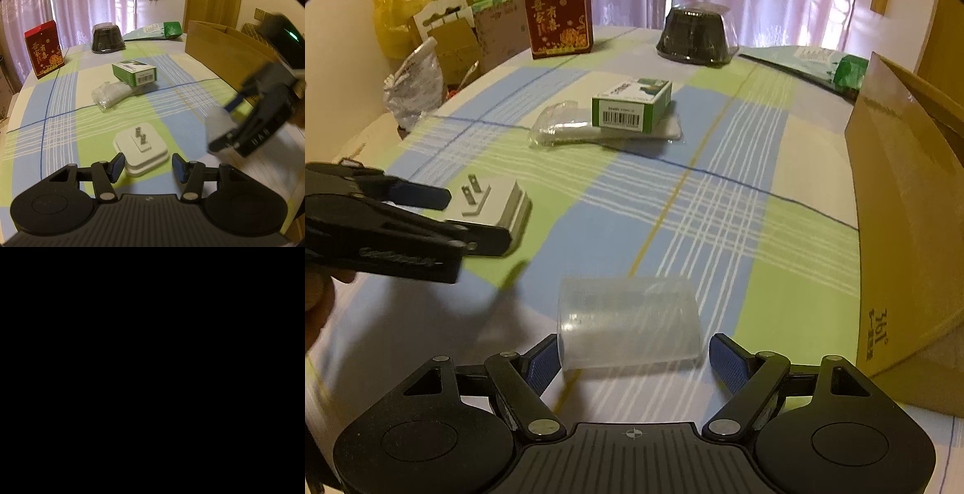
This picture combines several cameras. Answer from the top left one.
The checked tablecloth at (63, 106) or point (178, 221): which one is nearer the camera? Point (178, 221)
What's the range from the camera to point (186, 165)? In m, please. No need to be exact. About 0.11 m
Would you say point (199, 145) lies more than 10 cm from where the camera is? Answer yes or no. Yes
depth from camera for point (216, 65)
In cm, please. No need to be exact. About 35 cm
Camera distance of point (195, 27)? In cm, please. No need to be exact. About 36 cm
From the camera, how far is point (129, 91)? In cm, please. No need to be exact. About 27 cm
